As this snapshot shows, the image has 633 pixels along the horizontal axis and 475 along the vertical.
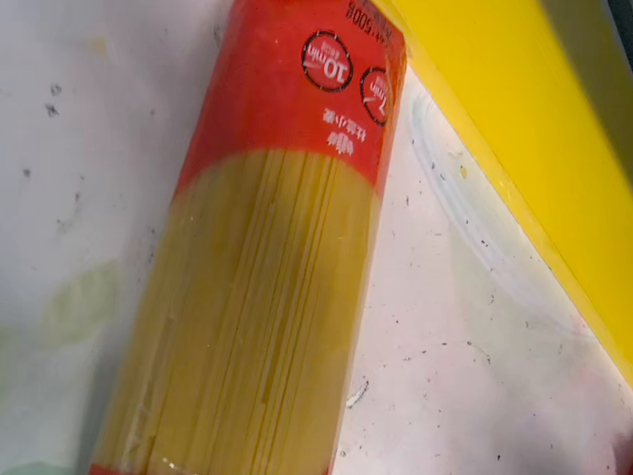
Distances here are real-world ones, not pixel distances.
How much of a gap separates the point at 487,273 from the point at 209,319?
19.6 centimetres

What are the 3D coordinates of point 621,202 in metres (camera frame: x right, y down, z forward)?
(0.246, -0.024, 0.380)

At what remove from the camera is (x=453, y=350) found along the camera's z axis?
0.247 metres

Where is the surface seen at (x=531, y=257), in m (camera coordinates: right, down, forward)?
(0.144, 0.015, 0.309)

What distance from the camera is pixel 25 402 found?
0.125m

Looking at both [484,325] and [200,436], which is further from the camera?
[484,325]

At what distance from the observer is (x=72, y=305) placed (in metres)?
0.137

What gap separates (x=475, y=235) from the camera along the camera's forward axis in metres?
0.272

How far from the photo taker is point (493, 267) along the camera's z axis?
0.279 meters

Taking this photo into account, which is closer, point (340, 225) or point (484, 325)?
point (340, 225)

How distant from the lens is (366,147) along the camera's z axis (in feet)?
0.568

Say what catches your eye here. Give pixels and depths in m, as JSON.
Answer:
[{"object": "red spaghetti pack", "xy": [253, 281], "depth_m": 0.140}]

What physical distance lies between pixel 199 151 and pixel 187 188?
0.043 ft

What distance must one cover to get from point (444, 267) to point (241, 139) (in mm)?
144

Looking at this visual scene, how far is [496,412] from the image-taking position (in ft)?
0.875

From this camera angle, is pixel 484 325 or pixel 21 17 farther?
pixel 484 325

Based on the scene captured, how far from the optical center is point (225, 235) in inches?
5.55

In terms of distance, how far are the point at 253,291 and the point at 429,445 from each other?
0.479ft
